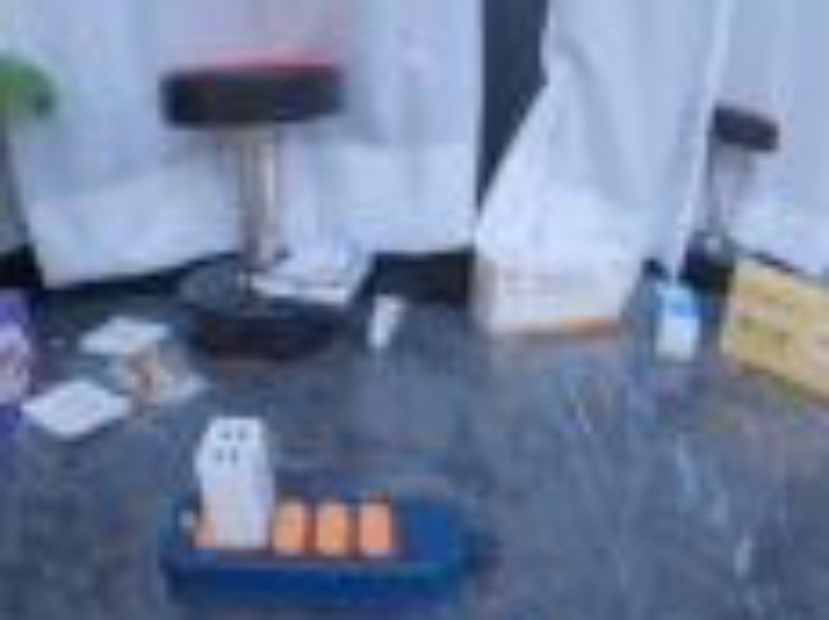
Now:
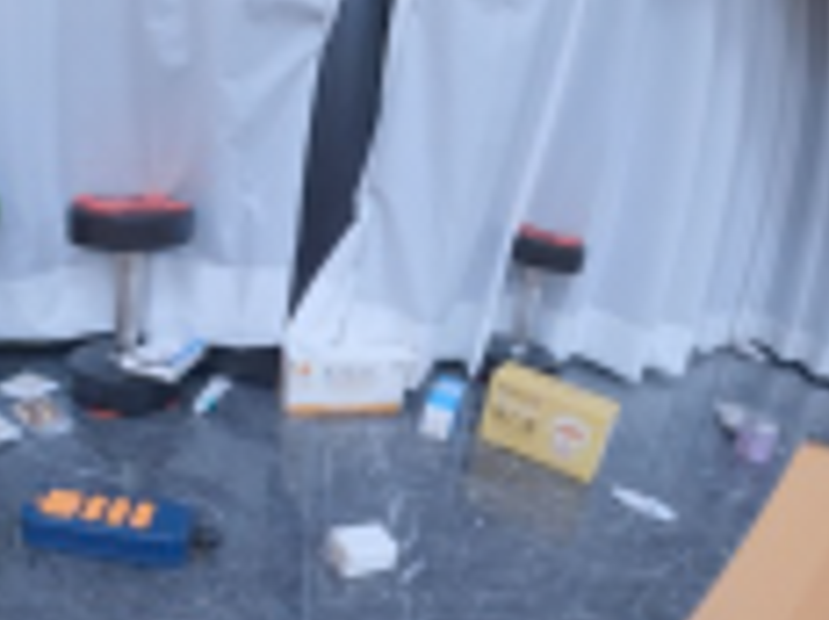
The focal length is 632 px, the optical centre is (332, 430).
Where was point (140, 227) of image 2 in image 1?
[272, 87]
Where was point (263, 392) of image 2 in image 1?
[449, 313]
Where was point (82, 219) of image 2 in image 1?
[184, 88]
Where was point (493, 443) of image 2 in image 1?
[741, 361]
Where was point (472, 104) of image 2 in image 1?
out of view
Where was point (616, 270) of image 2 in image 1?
[797, 154]
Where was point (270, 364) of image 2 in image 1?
[456, 273]
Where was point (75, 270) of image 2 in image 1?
[173, 173]
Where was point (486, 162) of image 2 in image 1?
[689, 15]
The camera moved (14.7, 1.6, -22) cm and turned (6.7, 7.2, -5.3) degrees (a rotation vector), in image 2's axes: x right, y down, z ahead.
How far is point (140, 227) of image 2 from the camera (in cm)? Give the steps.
Match in image 1: (272, 87)
Lens distortion: too large to triangulate
Depth ≈ 68.8 cm
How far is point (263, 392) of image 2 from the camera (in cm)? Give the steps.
Match in image 1: (449, 313)
Lens distortion: small
Without the rotation = (449, 313) rotated by (-6.7, -7.2, 5.3) degrees = (374, 397)
Parallax in x = 374 − 263 = 111 px
Pixels from centre = 374 − 332 = 42 px
Depth = (focal length × move right − pixels from centre × move ahead) / parallax = (632 × 14.7 − 42 × (-22)) / 111 = (9290.4 − (-924)) / 111 = 10214.4 / 111 = 92.0 cm
